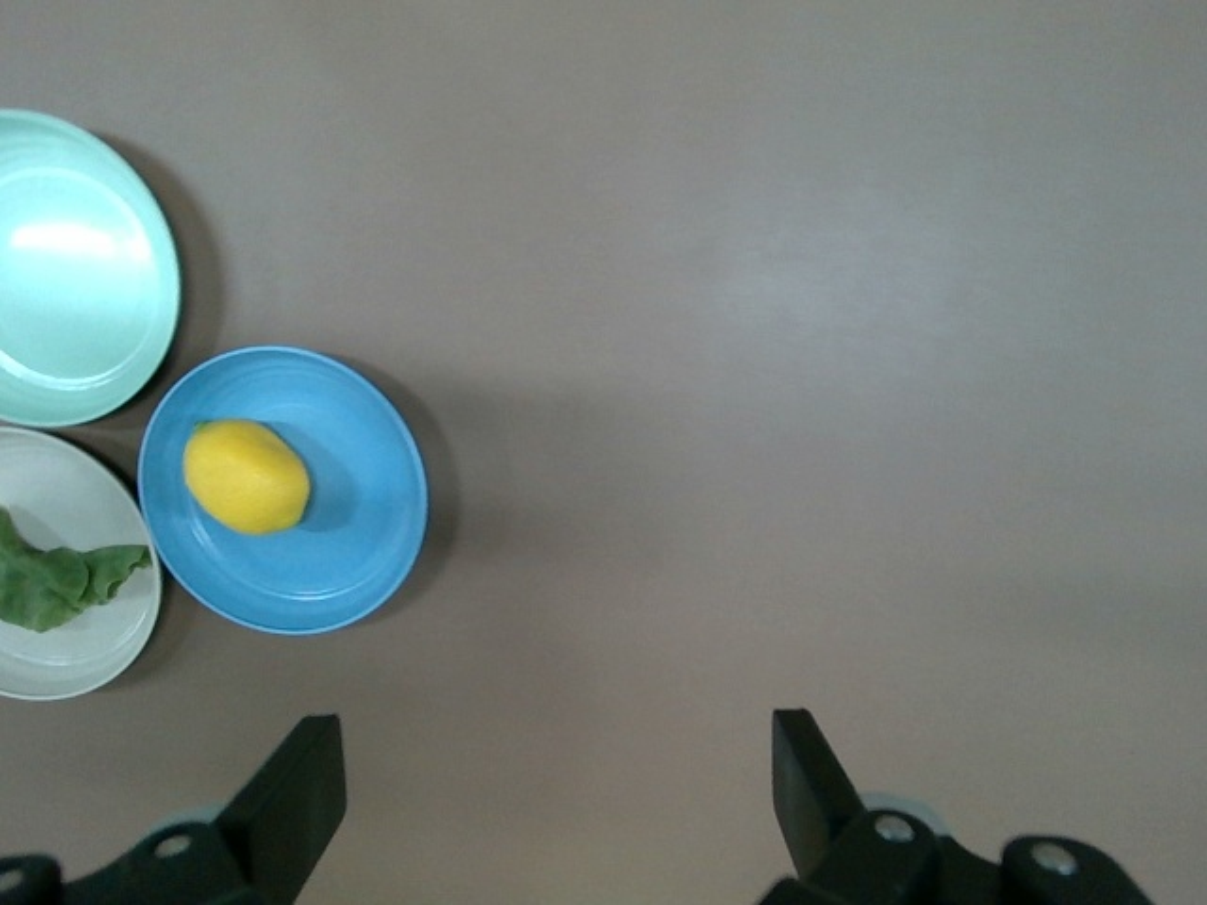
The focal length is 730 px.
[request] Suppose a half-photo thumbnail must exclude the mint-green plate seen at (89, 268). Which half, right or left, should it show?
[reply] Right
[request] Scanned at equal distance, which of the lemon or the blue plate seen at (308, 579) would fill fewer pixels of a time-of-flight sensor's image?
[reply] The lemon
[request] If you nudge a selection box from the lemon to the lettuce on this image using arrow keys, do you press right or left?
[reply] Left
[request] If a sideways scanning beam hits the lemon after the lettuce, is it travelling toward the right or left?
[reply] Right
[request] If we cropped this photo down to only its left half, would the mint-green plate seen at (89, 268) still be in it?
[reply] Yes
